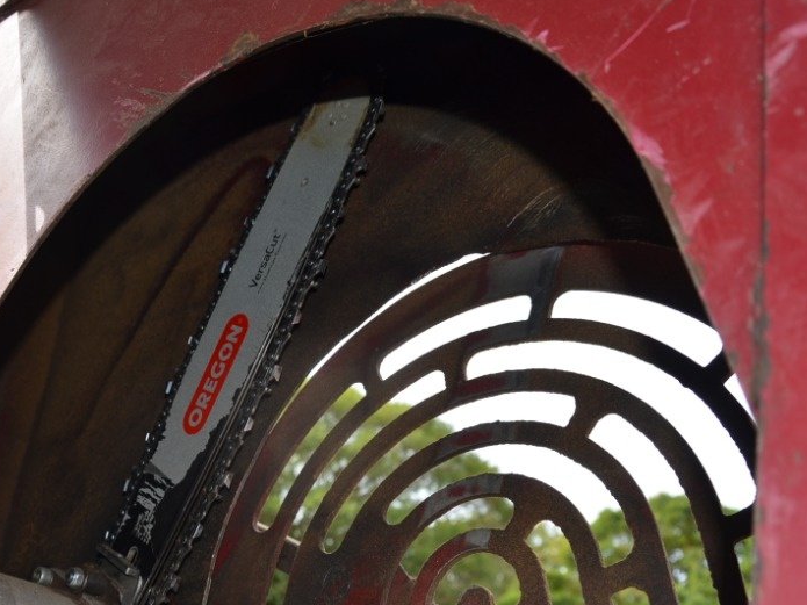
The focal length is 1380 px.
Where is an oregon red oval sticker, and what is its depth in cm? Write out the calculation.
Location: (216, 373)
Endpoints: (187, 433), (242, 312)
Size in pixels = √((242 − 187)² + (433 − 312)²) = 133 px
True size ≈ 10.0 cm
Depth = focal length × true size / size in pixels = 1380 × 10.0 / 133 = 103.8 cm
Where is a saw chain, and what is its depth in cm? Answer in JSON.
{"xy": [235, 358], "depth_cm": 103.6}
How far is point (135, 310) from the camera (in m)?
1.093
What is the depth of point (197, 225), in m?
1.071
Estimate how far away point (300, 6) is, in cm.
74.8
